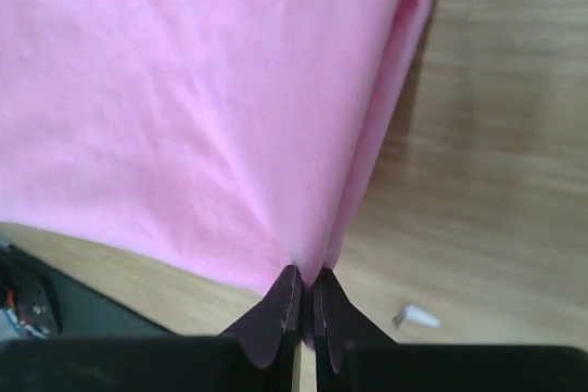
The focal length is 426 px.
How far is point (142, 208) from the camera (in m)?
0.210
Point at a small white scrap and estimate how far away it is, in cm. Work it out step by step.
Position in the image: (418, 315)
Opposite edges: (395, 316), (433, 315)
Size in the image = sqrt((433 - 395)^2 + (316 - 315)^2) = 38 px
Real size: about 1.7 cm
Distance from the camera = focal length * real size / size in the image = 426 * 1.7 / 38 = 19.1 cm
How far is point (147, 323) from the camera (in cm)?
32.5
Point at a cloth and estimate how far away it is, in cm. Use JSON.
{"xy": [186, 115], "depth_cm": 18.3}
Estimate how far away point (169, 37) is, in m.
0.175
